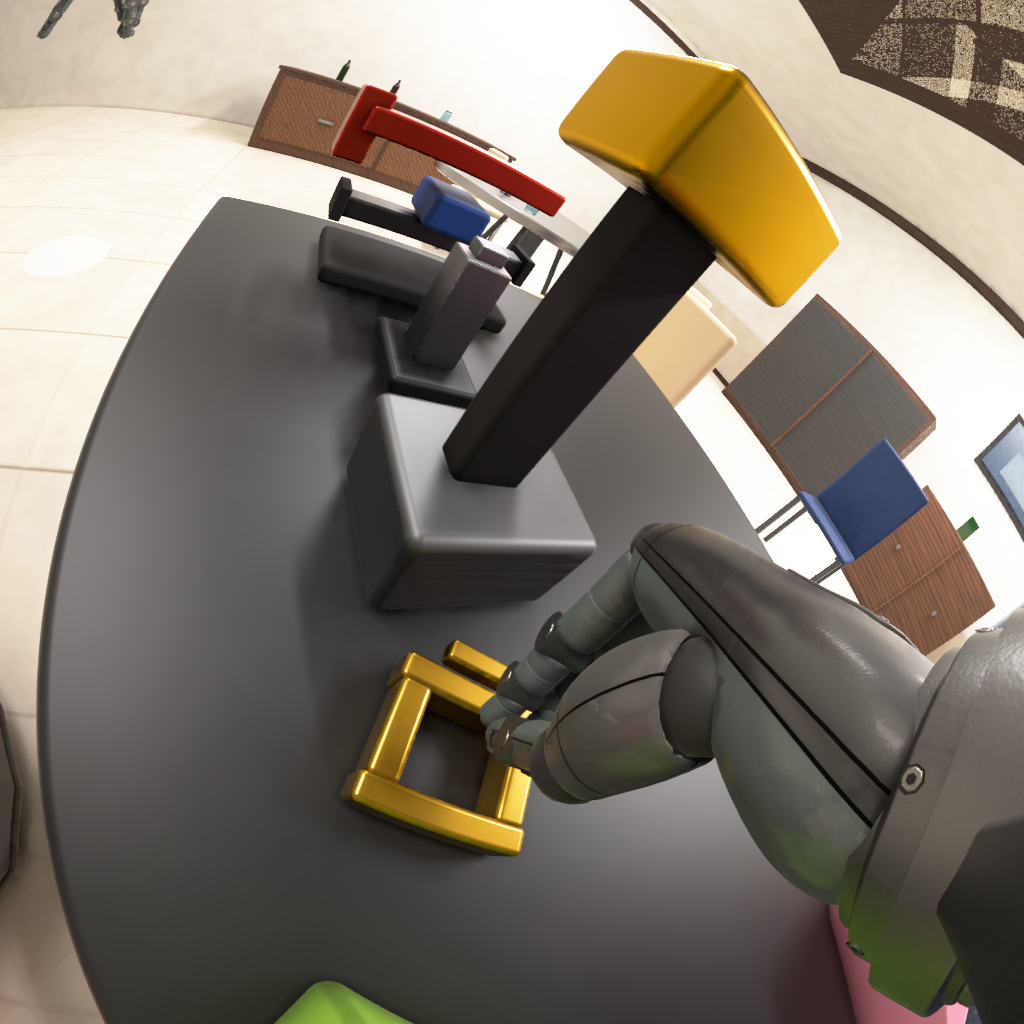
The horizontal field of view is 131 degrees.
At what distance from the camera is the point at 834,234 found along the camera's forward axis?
14.1 cm

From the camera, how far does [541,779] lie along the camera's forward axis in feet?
0.360

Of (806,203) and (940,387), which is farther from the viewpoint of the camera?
(940,387)

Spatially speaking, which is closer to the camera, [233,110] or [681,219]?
[681,219]

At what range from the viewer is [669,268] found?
0.172 m

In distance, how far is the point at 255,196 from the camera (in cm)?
210.4

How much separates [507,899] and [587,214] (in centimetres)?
770.3

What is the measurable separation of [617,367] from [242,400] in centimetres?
27.8

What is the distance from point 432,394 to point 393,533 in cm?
22.9

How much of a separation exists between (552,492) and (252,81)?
251.00 inches

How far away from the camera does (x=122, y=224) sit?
4.170 ft

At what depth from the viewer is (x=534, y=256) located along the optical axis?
4612 mm

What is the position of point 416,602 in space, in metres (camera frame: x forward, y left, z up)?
(0.269, 0.059, -0.056)

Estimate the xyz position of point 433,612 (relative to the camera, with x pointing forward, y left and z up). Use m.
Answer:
(0.289, 0.052, -0.067)

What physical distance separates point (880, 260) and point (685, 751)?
7584 mm

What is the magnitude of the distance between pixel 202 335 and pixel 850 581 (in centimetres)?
571.7

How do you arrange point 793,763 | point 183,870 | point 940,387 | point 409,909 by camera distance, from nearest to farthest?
point 793,763 → point 183,870 → point 409,909 → point 940,387

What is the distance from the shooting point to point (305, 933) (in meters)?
0.126

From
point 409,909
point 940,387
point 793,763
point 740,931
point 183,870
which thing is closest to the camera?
point 793,763

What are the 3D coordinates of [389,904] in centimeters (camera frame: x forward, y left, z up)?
(15.7, 6.1, -19.7)

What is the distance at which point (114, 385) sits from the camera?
0.763 feet

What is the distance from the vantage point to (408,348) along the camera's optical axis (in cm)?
43.0
